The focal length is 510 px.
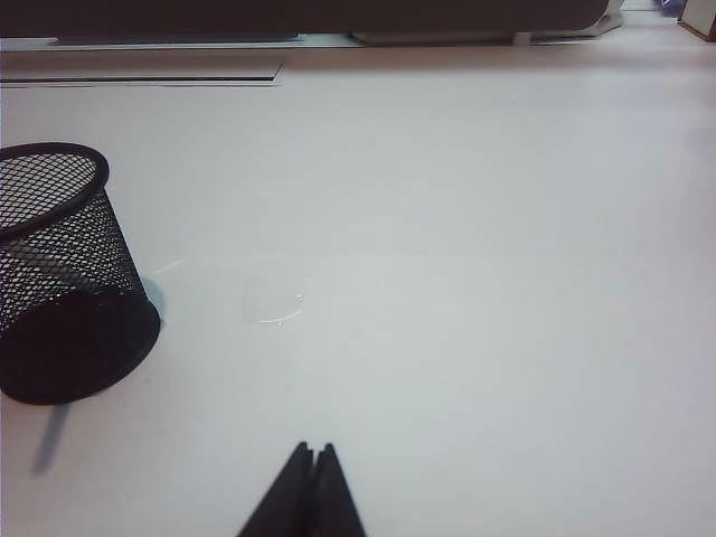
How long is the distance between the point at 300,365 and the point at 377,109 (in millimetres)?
357

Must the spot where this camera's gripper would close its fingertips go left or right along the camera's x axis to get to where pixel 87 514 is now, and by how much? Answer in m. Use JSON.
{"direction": "left", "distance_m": 0.103}

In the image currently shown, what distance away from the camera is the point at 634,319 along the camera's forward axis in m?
0.287

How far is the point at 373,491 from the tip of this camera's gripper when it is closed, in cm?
12.9

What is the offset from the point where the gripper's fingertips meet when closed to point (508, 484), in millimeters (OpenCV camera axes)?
(69, 54, 117)

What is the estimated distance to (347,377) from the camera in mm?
259

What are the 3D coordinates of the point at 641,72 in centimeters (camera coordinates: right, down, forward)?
(33.3, -23.4, 61.5)

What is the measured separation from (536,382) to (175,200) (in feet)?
0.978

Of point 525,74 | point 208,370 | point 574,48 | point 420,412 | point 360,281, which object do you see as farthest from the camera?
point 574,48

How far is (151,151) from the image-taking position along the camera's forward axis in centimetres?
47.4

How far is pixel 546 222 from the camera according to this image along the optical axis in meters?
0.366

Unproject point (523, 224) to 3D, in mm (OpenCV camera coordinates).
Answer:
(113, -30, 364)

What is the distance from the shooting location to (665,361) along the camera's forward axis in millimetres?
263

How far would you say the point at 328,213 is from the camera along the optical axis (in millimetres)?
383

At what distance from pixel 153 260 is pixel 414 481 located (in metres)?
0.227

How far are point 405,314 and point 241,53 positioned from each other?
0.571 m

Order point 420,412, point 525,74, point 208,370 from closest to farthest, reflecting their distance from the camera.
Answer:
1. point 420,412
2. point 208,370
3. point 525,74

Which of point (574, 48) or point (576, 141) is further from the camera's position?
point (574, 48)

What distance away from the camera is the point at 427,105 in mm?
549

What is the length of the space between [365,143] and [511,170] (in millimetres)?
137

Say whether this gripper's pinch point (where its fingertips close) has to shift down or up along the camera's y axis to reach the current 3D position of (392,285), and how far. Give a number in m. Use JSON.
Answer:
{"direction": "up", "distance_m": 0.025}

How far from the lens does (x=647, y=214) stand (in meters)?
0.371

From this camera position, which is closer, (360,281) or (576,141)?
(360,281)

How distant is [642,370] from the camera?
0.849 feet

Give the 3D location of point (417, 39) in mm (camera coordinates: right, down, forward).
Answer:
(76, -321, 722)

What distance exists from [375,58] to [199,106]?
25.2 centimetres
